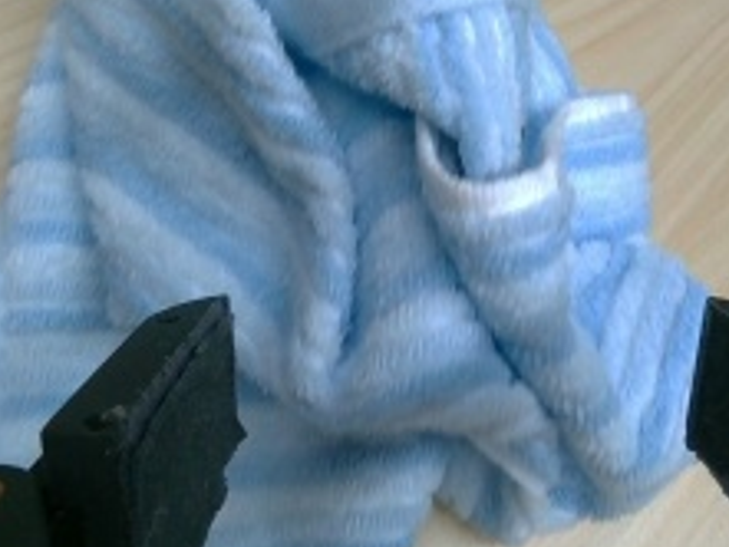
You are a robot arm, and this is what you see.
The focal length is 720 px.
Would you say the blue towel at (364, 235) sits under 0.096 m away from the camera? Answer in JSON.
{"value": false}
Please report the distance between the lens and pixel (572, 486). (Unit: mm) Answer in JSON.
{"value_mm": 163}
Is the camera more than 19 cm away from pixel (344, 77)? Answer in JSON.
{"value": false}
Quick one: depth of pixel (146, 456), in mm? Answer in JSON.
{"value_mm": 71}
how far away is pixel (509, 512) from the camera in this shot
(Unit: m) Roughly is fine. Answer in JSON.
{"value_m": 0.16}
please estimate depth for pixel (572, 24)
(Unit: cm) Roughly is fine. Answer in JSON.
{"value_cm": 24}
